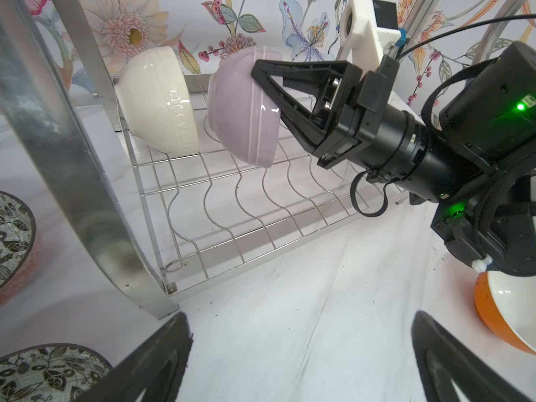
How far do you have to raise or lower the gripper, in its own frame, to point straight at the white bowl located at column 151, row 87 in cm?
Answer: 7.7 up
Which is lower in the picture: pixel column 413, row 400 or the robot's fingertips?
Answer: pixel column 413, row 400
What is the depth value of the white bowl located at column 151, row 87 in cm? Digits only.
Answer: 22.4
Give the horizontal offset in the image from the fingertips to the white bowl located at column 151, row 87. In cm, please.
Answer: 14.6 left
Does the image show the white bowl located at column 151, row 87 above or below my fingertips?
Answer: above
